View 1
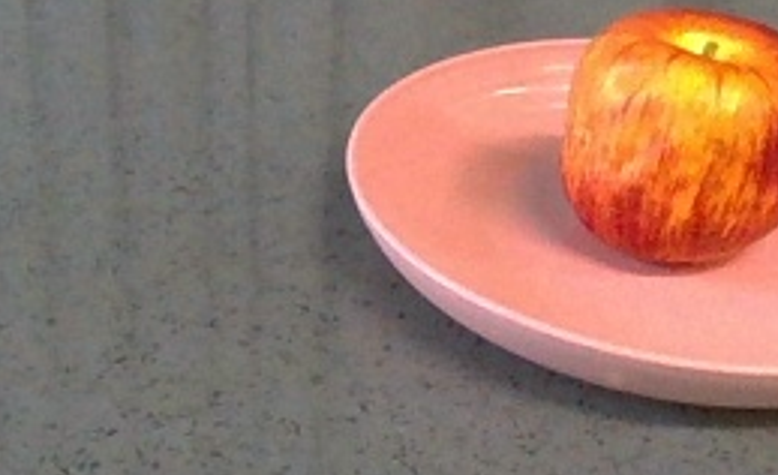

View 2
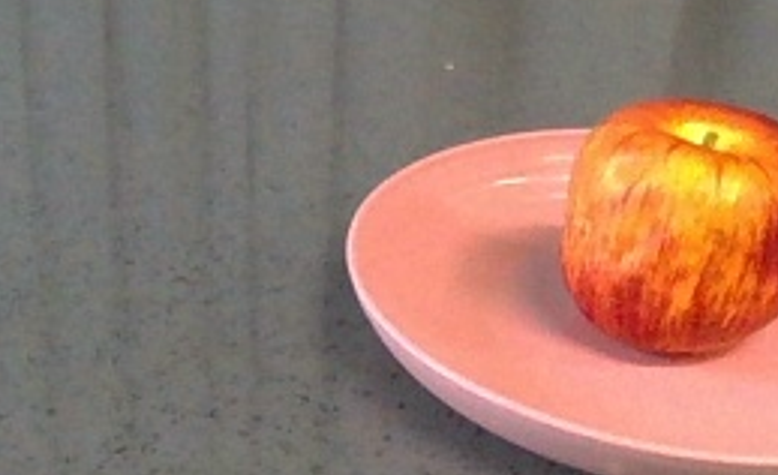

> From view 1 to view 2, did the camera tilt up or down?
up
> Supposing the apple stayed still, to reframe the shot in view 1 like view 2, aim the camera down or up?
up
